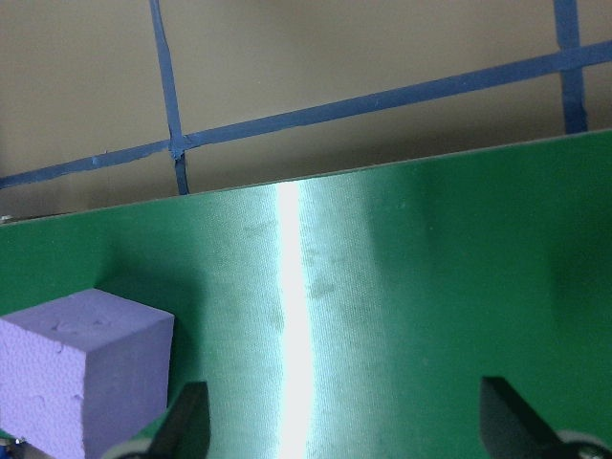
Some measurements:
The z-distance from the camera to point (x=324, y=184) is 200mm.
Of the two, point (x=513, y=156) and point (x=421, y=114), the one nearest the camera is point (x=513, y=156).
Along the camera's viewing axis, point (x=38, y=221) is 266mm out.
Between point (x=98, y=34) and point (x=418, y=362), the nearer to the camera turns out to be point (x=418, y=362).
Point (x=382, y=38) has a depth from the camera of 249mm.
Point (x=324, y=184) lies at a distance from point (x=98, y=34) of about 232mm.
